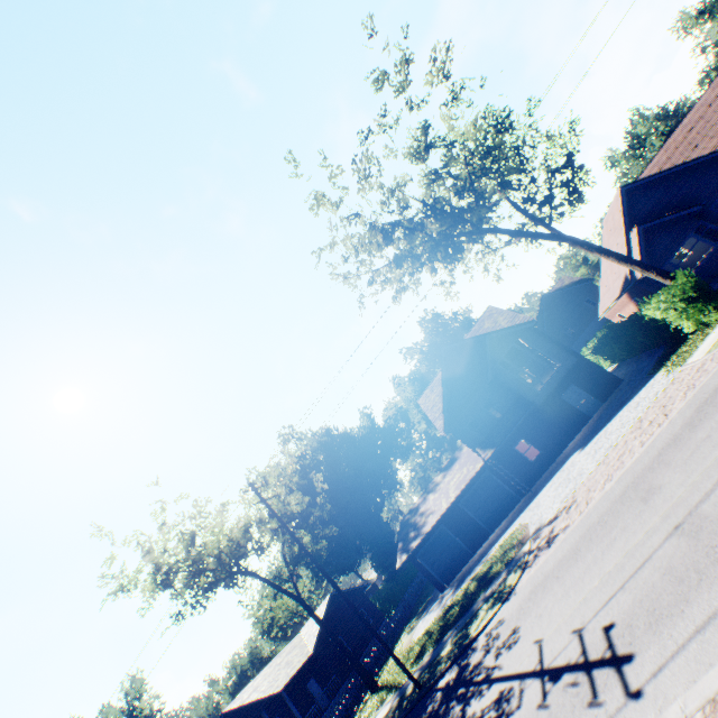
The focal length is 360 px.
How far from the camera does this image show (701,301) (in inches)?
591

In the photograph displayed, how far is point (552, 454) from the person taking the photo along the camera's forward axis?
25250mm

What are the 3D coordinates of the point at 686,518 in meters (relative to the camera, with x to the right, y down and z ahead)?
(7.08, 3.46, 7.77)

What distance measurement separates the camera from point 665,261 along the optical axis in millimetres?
22922

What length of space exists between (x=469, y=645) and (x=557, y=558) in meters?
5.20

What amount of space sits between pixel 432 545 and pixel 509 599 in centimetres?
1532

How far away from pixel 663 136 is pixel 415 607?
103624 millimetres

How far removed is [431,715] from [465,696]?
2374 millimetres

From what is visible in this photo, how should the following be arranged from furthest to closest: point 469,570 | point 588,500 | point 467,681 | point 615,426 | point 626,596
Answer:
1. point 469,570
2. point 615,426
3. point 588,500
4. point 467,681
5. point 626,596

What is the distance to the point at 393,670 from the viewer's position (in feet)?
74.8

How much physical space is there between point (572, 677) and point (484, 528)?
67.9ft

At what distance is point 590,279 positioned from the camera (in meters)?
52.6

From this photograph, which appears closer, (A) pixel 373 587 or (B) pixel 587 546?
(B) pixel 587 546

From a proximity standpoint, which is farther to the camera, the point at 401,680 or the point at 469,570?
the point at 469,570

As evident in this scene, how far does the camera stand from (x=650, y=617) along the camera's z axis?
6617mm

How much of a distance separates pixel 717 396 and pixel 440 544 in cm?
2209

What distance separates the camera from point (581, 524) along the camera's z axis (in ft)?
41.3

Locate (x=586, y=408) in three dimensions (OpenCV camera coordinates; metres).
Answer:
(15.71, 3.45, 24.83)

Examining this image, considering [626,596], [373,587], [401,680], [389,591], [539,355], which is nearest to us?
[626,596]

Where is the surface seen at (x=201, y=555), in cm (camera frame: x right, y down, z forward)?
(-1107, 1382, 2520)

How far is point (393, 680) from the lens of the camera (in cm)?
2066

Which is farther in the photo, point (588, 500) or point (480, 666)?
point (588, 500)

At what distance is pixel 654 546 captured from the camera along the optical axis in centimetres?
803
